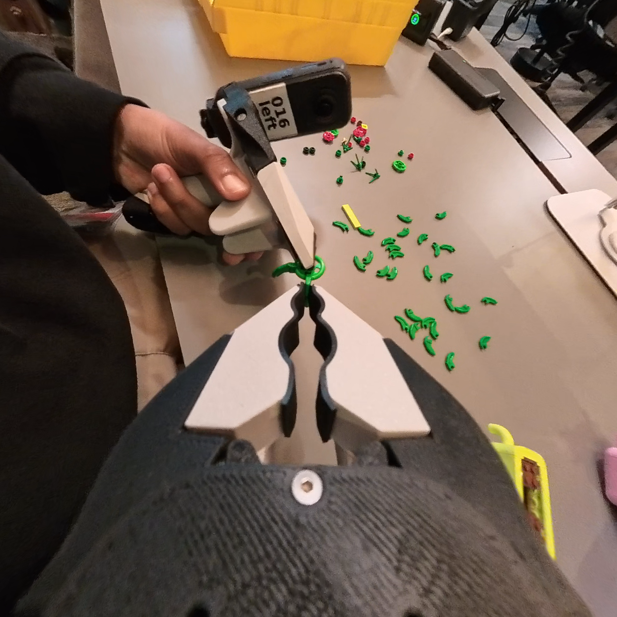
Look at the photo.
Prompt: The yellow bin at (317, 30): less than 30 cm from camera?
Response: Nope

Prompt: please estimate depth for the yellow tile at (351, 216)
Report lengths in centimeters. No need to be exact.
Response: Roughly 29 cm

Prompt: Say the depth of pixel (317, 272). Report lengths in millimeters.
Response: Roughly 155 mm

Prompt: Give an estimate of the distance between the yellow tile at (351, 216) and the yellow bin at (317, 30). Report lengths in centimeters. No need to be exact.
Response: Roughly 29 cm

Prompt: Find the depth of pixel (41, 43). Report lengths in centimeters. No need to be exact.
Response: Roughly 117 cm

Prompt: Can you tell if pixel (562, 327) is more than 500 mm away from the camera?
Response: Nope

